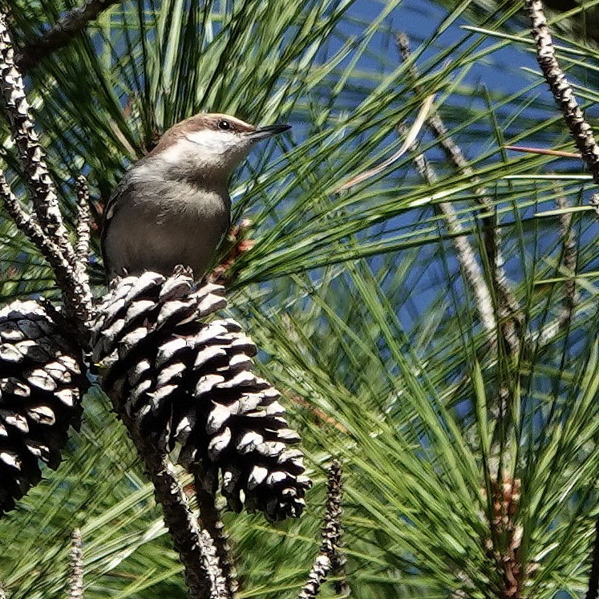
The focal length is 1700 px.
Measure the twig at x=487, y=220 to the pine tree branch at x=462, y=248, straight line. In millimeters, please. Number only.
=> 13
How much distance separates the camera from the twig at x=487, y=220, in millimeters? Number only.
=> 592
